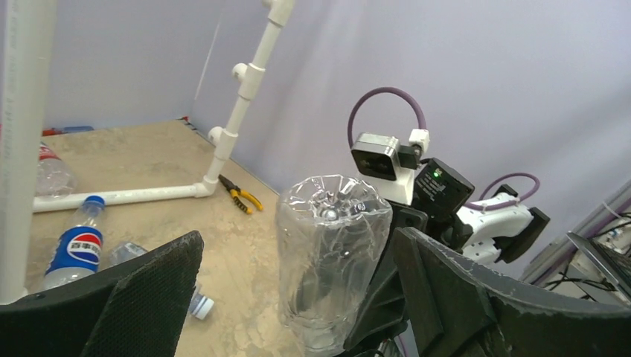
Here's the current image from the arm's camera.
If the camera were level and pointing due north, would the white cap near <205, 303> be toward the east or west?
West
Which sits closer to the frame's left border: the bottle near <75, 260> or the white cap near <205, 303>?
The bottle
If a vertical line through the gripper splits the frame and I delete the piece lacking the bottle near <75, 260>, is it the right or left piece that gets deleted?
Right
